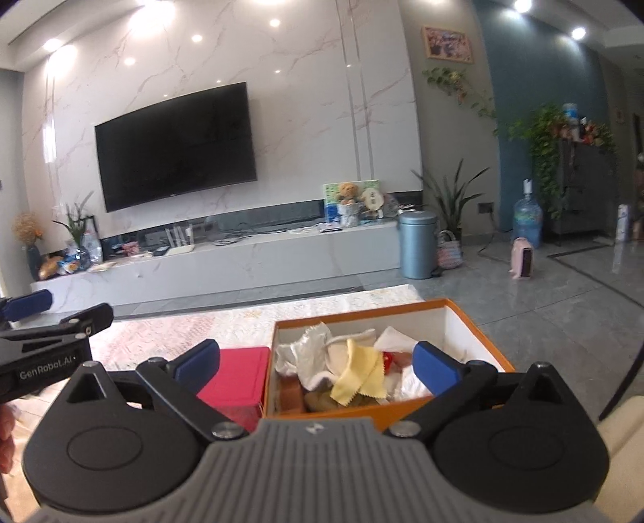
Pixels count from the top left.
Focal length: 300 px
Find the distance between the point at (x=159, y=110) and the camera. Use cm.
163.0 cm.
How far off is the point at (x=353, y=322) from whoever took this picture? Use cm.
48.0 cm.
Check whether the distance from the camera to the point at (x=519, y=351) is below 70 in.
Yes.
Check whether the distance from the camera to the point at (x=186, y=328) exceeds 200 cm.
No.
